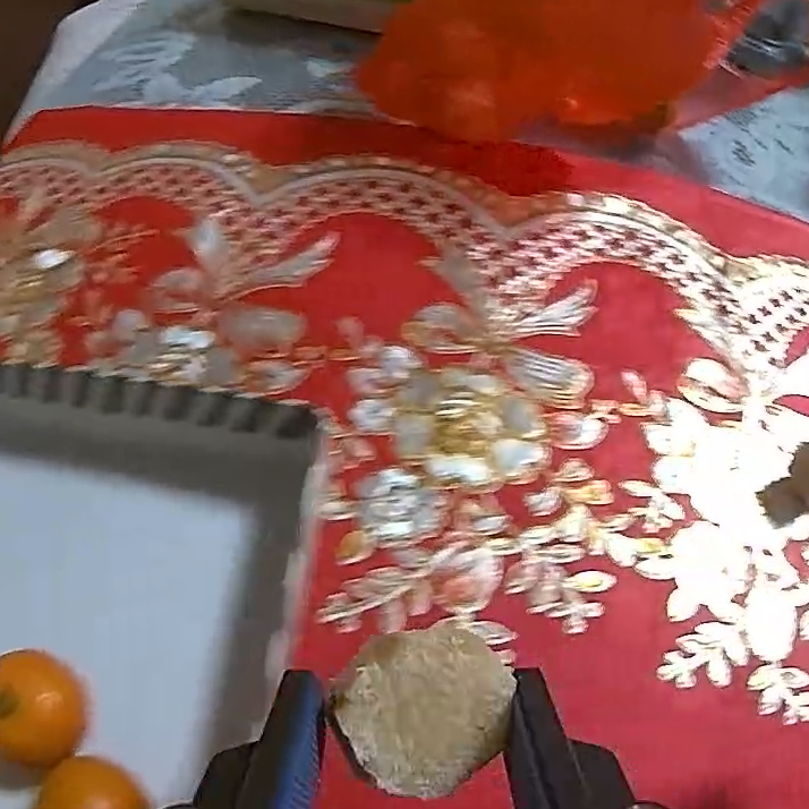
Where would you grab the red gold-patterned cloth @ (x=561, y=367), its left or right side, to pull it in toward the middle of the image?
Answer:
Left
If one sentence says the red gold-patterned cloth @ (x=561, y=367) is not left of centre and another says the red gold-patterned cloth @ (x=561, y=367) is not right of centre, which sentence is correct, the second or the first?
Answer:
The first
